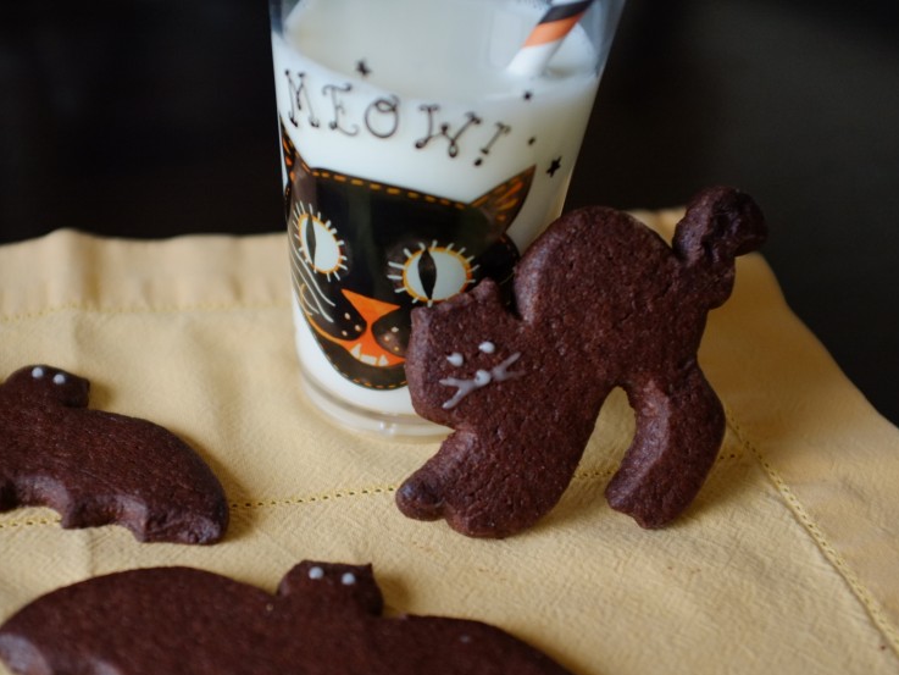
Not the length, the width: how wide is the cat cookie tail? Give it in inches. 0.7 inches
